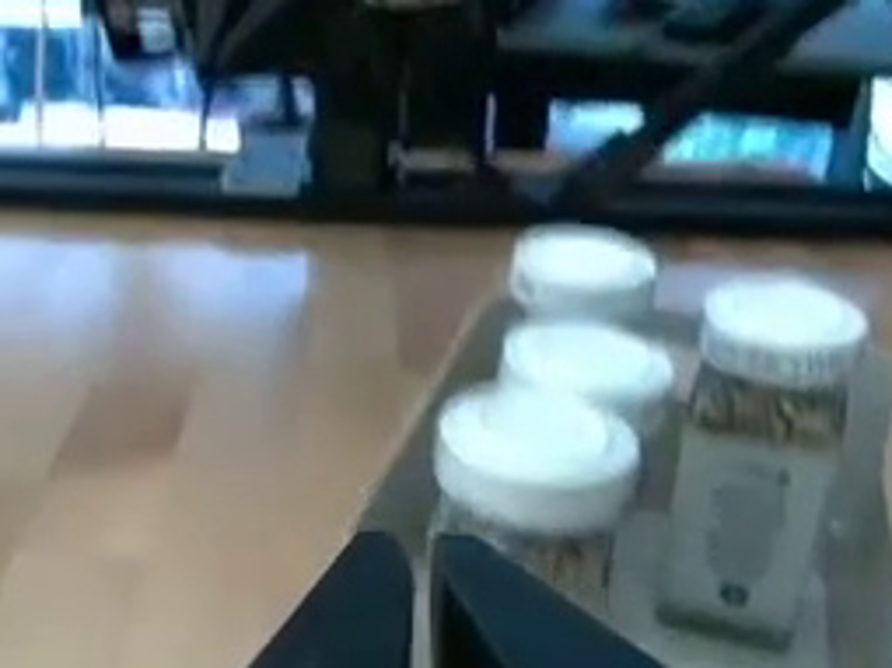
true length of the white-topped jar at (781,327)	0.113 metres
the white-topped jar at (781,327) camera depth	0.313 metres
the white label at (750,484) distance from lens	0.330 metres
